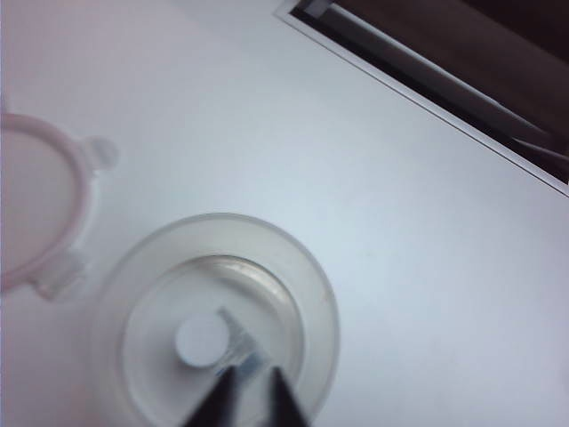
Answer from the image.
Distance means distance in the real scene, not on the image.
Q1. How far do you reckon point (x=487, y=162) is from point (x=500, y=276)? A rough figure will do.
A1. 13 cm.

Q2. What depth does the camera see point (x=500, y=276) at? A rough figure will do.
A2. 38 cm.

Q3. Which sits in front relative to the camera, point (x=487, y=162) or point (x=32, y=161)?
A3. Point (x=32, y=161).

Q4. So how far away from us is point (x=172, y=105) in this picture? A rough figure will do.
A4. 40 cm.

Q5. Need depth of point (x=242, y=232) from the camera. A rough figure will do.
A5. 36 cm.

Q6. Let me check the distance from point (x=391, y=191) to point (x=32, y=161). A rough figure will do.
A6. 33 cm.

